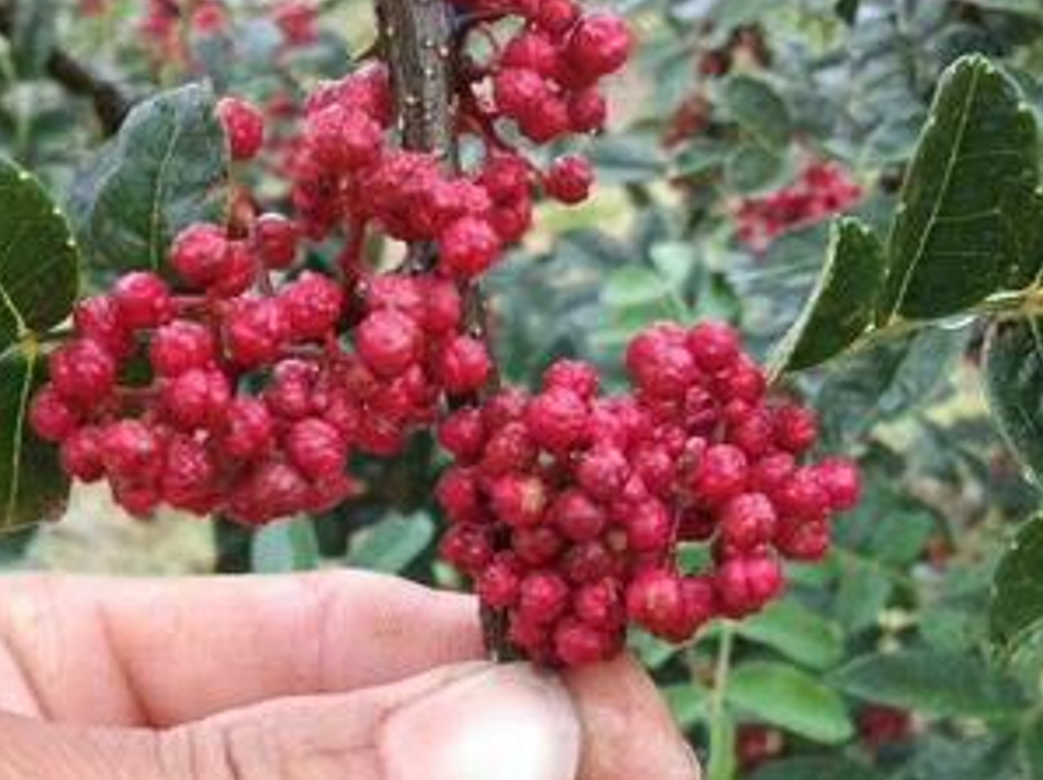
Question: Whats the length of the bunch of red fruit @ column 281, row 330
Answer: 2.4 inches

Question: Please report the distance between the lens and the bunch of red fruit @ column 281, row 330.
Answer: 14.2 inches

